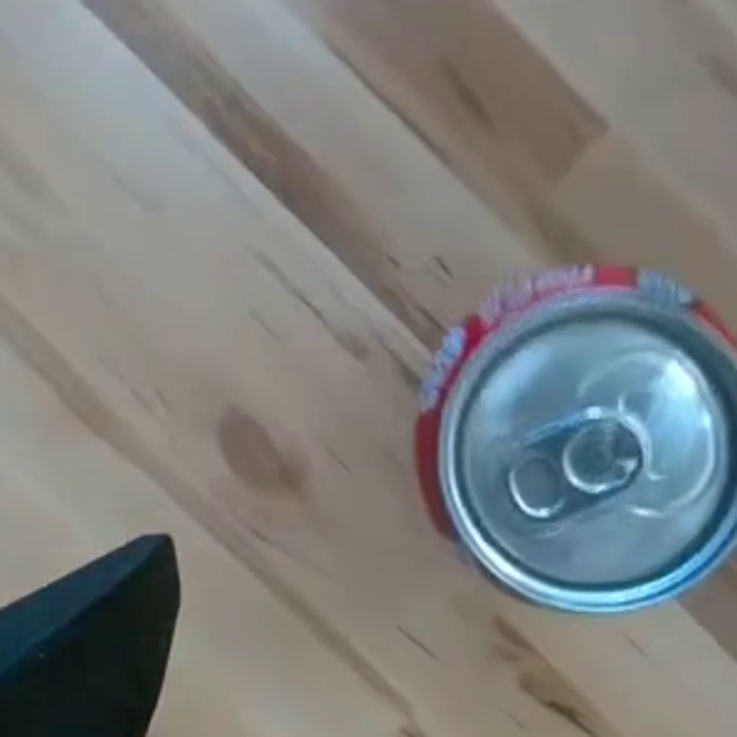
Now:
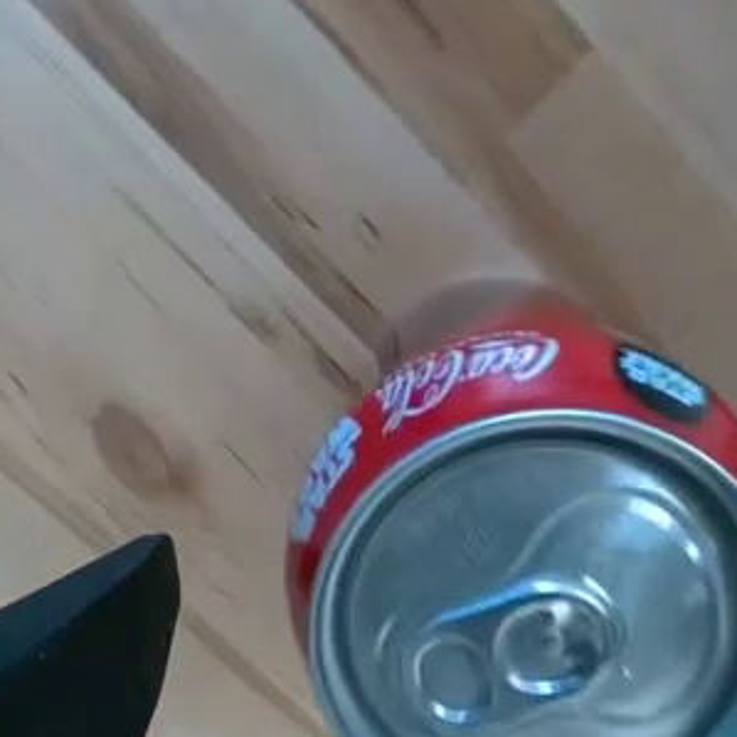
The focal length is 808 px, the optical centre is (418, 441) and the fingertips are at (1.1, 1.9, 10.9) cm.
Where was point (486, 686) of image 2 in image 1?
[560, 487]
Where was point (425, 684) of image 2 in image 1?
[519, 491]
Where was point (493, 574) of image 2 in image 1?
[562, 408]
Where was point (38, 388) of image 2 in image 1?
[178, 403]
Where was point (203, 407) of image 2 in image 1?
[307, 414]
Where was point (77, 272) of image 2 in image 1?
[214, 309]
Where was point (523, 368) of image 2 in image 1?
[572, 279]
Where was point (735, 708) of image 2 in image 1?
[733, 509]
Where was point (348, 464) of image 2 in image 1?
[459, 355]
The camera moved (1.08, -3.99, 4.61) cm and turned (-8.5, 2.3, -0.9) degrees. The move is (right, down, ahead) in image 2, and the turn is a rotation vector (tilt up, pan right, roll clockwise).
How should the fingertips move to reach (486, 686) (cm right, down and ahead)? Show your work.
In image 1: (560, 487)
Lens distortion: small
With the camera's turn undone = (560, 487) rotated by (8.5, -2.3, 0.9) degrees = (527, 369)
Shift in y = 369 - 686 = -317 px
Pixels from centre = 369 - 441 = -72 px
Depth = (focal length * move down - pixels from centre * move ahead) / shift = (808 * (-3.99) - (-72) * 4.61) / (-317) = (-3223.92 - (-331.92)) / (-317) = -2892 / (-317) = 9.1 cm
Right of the camera = (x - centre x) * depth / focal length = (486 - 418) * 9.1 / 808 = 0.8 cm
Down from the camera = (y - centre y) * depth / focal length = (686 - 441) * 9.1 / 808 = 2.8 cm
From the fingertips = (right, down, depth) - fingertips = (0.8, 2.8, 9.1) - (1.1, 1.9, 10.9) = (-0.3, 0.9, -1.8) cm
Between the fingers? yes
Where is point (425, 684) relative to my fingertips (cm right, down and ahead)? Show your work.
In image 1: (519, 491)
Lens distortion: small
With the camera's turn undone = (519, 491) rotated by (8.5, -2.3, 0.9) degrees = (486, 372)
Shift in y = 372 - 684 = -312 px
Pixels from centre = 372 - 441 = -69 px
Depth = (focal length * move down - pixels from centre * move ahead) / shift = (808 * (-3.99) - (-69) * 4.61) / (-312) = (-3223.92 - (-318.09)) / (-312) = -2905.83 / (-312) = 9.3 cm
Right of the camera = (x - centre x) * depth / focal length = (425 - 418) * 9.3 / 808 = 0.1 cm
Down from the camera = (y - centre y) * depth / focal length = (684 - 441) * 9.3 / 808 = 2.8 cm
From the fingertips = (right, down, depth) - fingertips = (0.1, 2.8, 9.3) - (1.1, 1.9, 10.9) = (-1.0, 0.9, -1.6) cm
Between the fingers? yes
